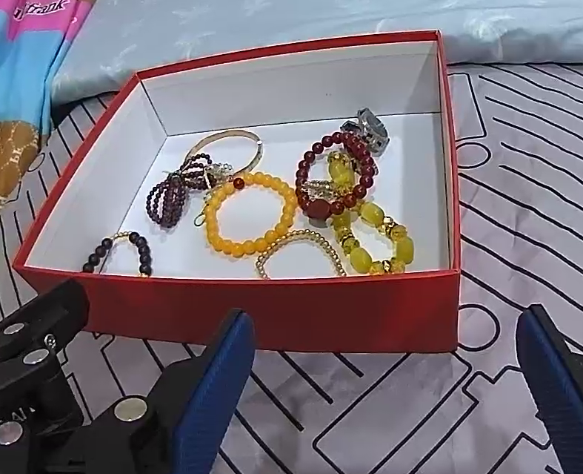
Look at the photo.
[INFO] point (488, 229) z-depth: 233mm
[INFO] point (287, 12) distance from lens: 388mm
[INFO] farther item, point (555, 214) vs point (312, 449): point (555, 214)
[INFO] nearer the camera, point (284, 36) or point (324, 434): point (324, 434)
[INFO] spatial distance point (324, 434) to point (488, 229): 137mm
